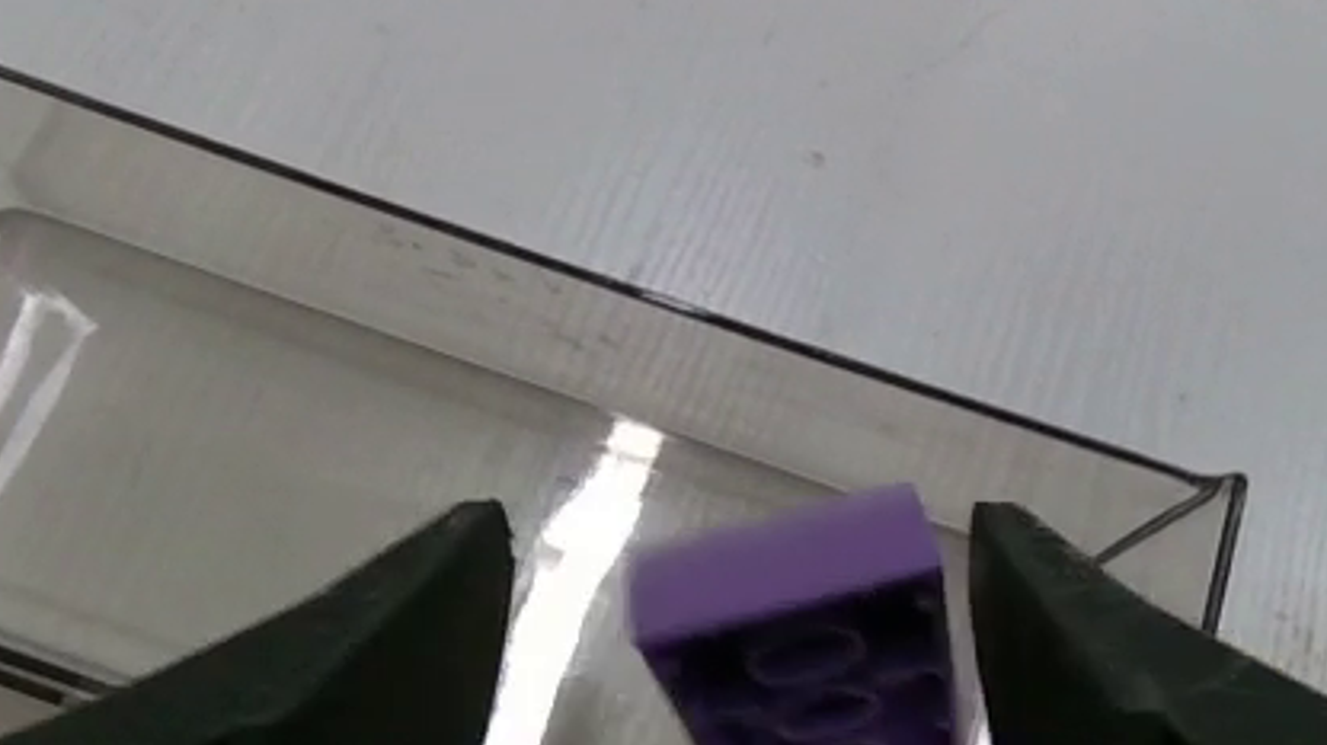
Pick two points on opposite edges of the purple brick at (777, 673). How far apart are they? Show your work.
Real size ≈ 2.9 cm
Opposite edges: (674, 701), (943, 631)
Apparent size = √((943 - 674)² + (701 - 631)²) = 278 px
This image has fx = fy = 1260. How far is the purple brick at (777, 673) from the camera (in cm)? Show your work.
Depth = focal length · real size / apparent size = 1260 · 2.9 / 278 = 13.1 cm
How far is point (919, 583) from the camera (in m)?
0.122
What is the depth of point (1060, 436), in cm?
24.4
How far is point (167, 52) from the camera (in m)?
0.253
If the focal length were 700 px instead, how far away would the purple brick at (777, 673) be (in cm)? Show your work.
Depth = focal length · real size / apparent size = 700 · 2.9 / 278 = 7.3 cm
